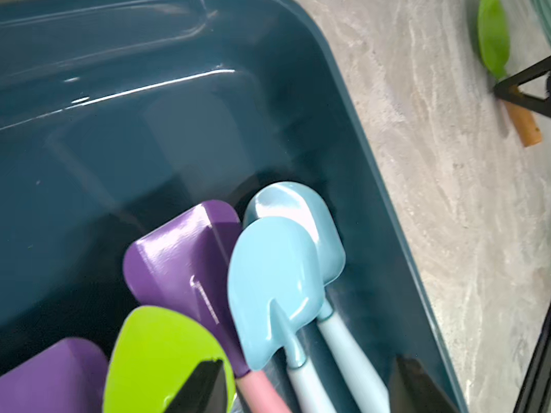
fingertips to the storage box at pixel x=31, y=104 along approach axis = 11 cm.
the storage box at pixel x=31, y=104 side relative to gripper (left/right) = Left.
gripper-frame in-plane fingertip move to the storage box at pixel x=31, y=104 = 14 cm to the left, 4 cm up.
